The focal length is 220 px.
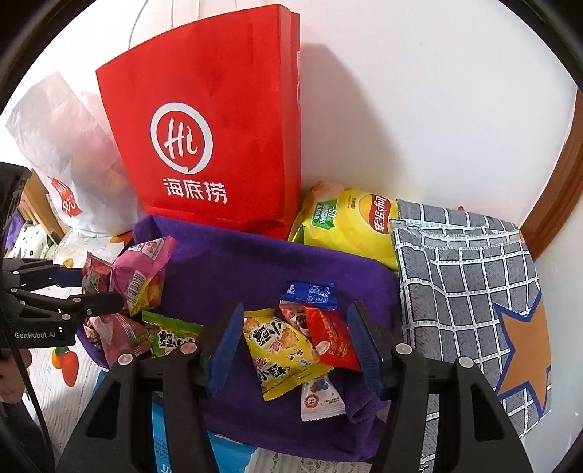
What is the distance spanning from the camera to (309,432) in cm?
14.6

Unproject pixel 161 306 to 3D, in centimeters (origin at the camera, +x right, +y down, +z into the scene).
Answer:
(-16.1, 7.1, 22.7)

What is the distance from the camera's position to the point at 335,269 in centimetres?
24.9

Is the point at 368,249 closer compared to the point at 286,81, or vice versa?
the point at 286,81

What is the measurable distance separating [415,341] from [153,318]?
229 mm

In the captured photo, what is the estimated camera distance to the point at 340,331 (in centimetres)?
18.2

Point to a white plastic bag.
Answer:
(68, 146)

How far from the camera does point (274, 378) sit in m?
0.164

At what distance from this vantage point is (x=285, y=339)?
0.176 m

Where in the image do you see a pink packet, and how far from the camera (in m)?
(141,273), 0.193 m

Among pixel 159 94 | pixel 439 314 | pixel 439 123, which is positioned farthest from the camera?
pixel 439 123

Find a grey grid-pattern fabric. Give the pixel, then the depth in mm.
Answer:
[469,286], 218 mm

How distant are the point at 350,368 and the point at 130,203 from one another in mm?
375

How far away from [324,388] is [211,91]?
10.57 inches

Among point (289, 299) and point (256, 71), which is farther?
point (289, 299)

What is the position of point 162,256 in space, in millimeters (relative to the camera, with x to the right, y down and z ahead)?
(-149, 10, 219)

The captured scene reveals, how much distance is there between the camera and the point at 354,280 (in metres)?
0.240

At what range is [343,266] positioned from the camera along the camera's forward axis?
0.810 ft

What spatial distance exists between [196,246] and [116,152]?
0.213 metres

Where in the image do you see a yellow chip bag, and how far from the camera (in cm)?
(349, 222), 26.9 cm

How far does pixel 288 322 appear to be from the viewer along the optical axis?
0.210m

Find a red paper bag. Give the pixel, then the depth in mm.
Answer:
(218, 120), 164 mm
